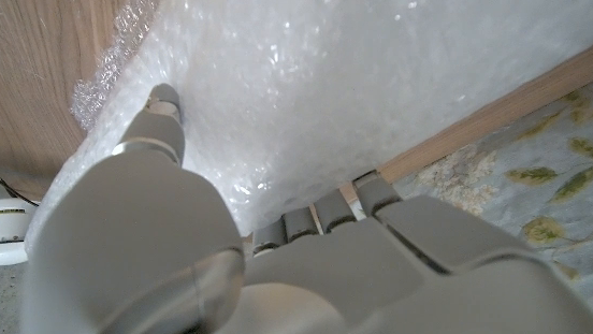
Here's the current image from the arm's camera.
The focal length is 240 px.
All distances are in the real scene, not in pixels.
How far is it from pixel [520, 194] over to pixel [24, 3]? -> 56.9 cm
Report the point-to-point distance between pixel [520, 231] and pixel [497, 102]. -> 14.9 cm
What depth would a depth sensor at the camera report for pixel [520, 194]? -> 32.0 cm
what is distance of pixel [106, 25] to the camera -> 22.5 cm
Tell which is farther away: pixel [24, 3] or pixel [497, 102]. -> pixel [497, 102]
